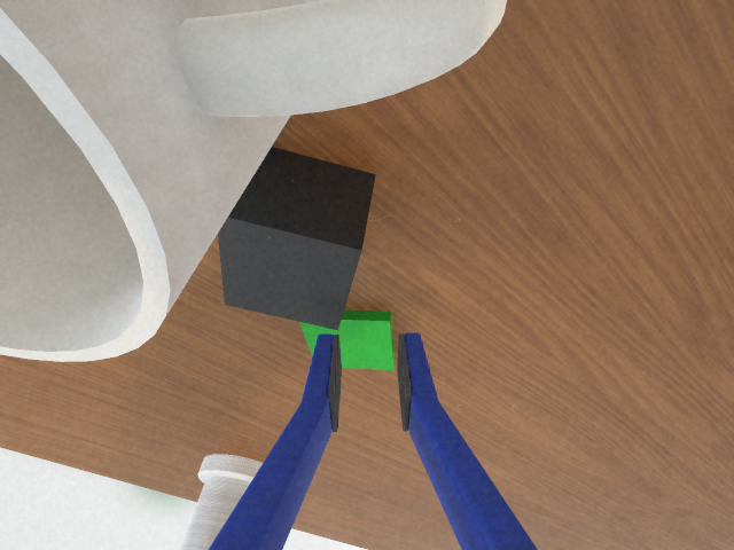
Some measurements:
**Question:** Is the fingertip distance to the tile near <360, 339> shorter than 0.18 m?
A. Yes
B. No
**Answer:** A.

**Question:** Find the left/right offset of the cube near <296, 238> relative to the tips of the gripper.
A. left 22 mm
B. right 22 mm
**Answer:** A.

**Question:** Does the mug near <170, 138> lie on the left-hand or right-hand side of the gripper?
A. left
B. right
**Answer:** A.

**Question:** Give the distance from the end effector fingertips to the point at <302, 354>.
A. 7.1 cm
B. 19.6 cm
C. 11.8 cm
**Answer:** C.

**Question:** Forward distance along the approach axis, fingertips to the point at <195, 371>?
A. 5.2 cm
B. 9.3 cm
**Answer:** B.

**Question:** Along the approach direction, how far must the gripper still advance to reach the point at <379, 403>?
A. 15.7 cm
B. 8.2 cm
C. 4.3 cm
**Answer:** B.

